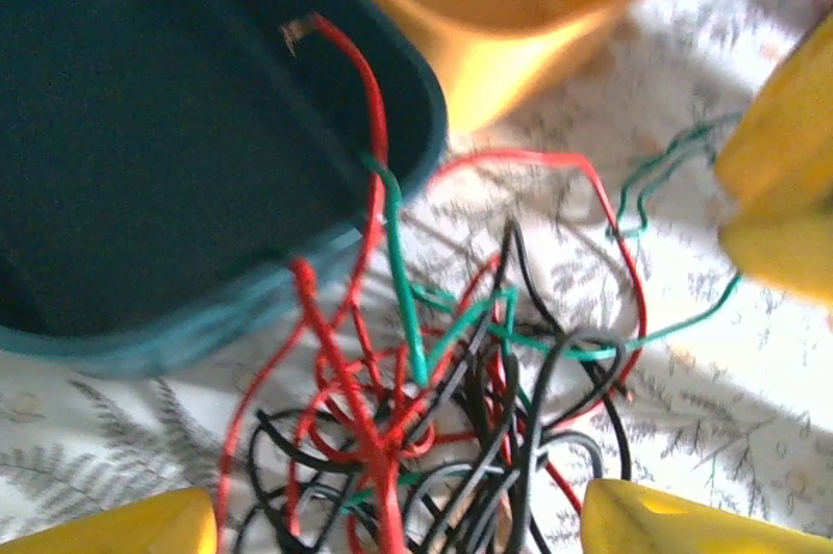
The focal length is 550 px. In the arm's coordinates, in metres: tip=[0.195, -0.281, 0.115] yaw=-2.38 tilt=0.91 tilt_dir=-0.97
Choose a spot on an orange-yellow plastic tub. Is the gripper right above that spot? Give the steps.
Orange-yellow plastic tub: pixel (500, 37)
Going straight down, the gripper lands at: (337, 540)
Gap right in the image ≈ 0.048 m
Gap up in the image ≈ 0.169 m
Image right, in the arm's axes = (cos(yaw), sin(yaw)) = (cos(-2.38), sin(-2.38)) = (-0.724, -0.690)
Image up, in the arm's axes = (-sin(yaw), cos(yaw)) = (0.690, -0.724)
Move = gap right × image right + gap up × image up = 0.048 × (-0.724, -0.690) + 0.169 × (0.690, -0.724) = (0.082, -0.155) m
New position = tip + move = (0.195, -0.281) + (0.082, -0.155) = (0.277, -0.436) m
Length of the move = √(0.082² + (-0.155)²) = 0.175 m
Lined up (within 0.02 m)? 0.175 ≥ 0.02, so no
